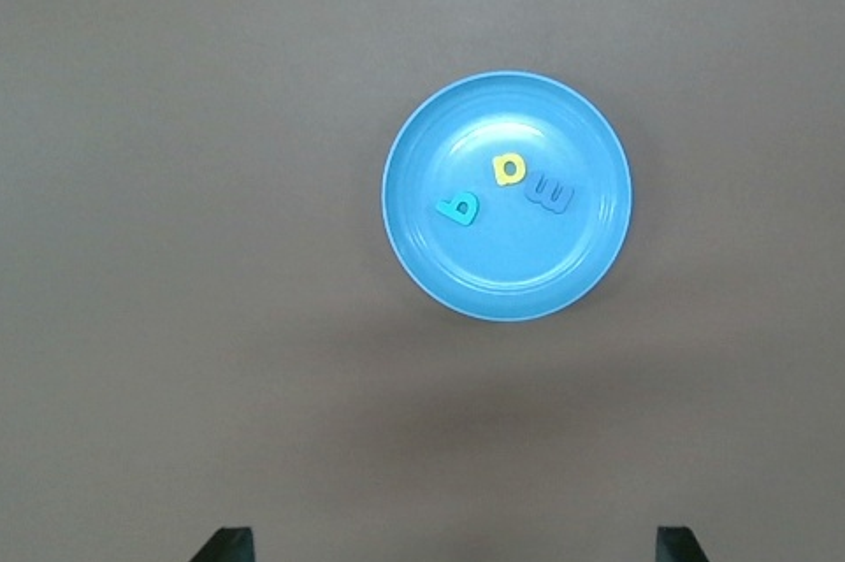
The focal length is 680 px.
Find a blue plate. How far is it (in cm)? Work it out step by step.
Location: (505, 180)
Endpoints: (383, 196), (631, 196)
Size in the image = 631 - 383 = 248 px
True size ≈ 19.6 cm
Depth = focal length × true size / size in the image = 680 × 19.6 / 248 = 53.7 cm
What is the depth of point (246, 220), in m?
0.57
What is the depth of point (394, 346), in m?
0.59
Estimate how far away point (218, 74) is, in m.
0.54
